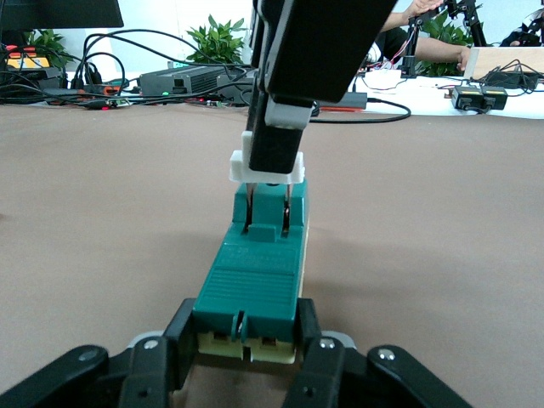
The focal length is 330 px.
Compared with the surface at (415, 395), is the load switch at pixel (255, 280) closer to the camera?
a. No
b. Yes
a.
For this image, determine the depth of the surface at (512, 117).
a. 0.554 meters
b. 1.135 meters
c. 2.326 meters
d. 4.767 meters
a.
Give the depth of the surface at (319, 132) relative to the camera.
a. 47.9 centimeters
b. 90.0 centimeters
a.
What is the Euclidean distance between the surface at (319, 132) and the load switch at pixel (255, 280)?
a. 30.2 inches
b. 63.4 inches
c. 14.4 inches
c.
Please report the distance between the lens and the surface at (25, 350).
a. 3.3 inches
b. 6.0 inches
b.
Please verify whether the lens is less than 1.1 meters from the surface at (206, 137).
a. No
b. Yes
b.
